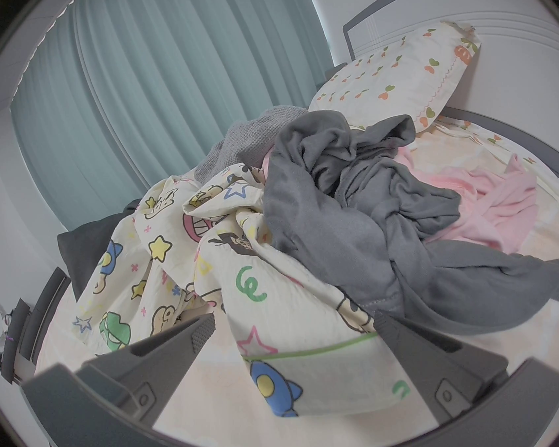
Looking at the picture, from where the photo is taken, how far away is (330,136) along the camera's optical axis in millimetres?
121

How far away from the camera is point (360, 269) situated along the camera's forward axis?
0.288 ft

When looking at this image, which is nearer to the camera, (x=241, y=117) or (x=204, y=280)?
(x=204, y=280)

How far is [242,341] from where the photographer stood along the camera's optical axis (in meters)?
0.086

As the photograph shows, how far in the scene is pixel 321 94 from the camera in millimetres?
620

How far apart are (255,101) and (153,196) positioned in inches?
44.52

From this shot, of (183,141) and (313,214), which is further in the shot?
(183,141)

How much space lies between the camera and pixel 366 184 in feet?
0.354

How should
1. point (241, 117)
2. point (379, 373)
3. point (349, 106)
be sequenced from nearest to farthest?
point (379, 373)
point (349, 106)
point (241, 117)

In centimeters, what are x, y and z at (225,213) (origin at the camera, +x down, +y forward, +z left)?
(-0.9, 14.8, 4.8)

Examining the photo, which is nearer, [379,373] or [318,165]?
[379,373]

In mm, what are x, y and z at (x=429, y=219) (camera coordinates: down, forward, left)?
(-3, 83, -93)

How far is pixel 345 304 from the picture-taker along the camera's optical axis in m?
0.088

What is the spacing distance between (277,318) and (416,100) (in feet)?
1.417

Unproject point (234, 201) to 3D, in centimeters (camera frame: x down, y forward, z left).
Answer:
(-1.9, 14.5, 3.9)

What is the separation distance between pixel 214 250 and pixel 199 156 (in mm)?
1323

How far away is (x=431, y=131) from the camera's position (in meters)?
0.255

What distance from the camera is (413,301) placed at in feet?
0.254

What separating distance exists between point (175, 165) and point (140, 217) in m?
1.331

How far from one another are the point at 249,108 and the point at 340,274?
1278 millimetres

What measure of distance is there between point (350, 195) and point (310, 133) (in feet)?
0.210

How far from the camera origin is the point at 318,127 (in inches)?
5.09

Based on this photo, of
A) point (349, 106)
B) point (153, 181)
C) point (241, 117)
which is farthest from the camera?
point (153, 181)
